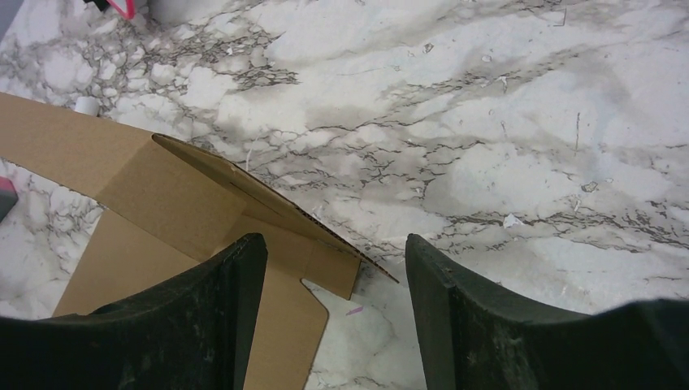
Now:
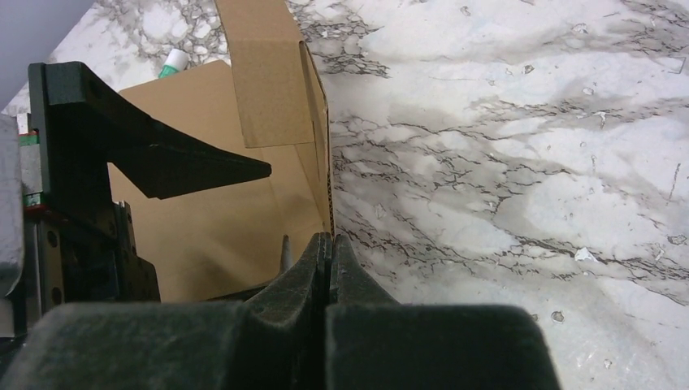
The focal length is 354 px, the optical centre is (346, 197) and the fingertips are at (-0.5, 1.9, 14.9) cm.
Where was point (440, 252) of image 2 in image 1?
[379, 249]
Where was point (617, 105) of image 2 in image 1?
[514, 67]
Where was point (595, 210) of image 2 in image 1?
[513, 175]
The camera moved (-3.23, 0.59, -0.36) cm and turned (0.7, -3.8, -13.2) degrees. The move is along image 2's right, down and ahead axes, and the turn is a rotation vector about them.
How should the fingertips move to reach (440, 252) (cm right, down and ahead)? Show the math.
In image 1: (379, 249)
Lens distortion: small
With the camera's turn undone = (379, 249) rotated by (-0.7, 3.8, 13.2) degrees = (389, 263)
Disparity in x = 389 - 440 = -51 px
Pixels from centre = 389 - 346 = 43 px
Depth = (focal length * move right - pixels from centre * move ahead) / disparity = (354 * (-3.23) - 43 * (-0.36)) / (-51) = (-1143.42 - (-15.48)) / (-51) = -1127.94 / (-51) = 22.1 cm
Right of the camera = (x - centre x) * depth / focal length = (440 - 346) * 22.1 / 354 = 5.9 cm
Down from the camera = (y - centre y) * depth / focal length = (252 - 197) * 22.1 / 354 = 3.4 cm
From the fingertips = (right, down, depth) - fingertips = (5.9, 3.4, 22.1) - (-0.5, 1.9, 14.9) = (6.4, 1.5, 7.2) cm
Between the fingers? no
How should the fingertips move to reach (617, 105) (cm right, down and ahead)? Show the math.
In image 1: (514, 67)
Lens distortion: small
With the camera's turn undone = (514, 67) rotated by (-0.7, 3.8, 13.2) degrees = (569, 113)
Disparity in x = 569 - 617 = -48 px
Pixels from centre = 569 - 346 = 223 px
Depth = (focal length * move right - pixels from centre * move ahead) / disparity = (354 * (-3.23) - 223 * (-0.36)) / (-48) = (-1143.42 - (-80.28)) / (-48) = -1063.14 / (-48) = 22.1 cm
Right of the camera ≈ 17.1 cm
Down from the camera ≈ -5.8 cm
From the fingertips = (right, down, depth) - fingertips = (17.1, -5.8, 22.1) - (-0.5, 1.9, 14.9) = (17.6, -7.7, 7.2) cm
Between the fingers? no
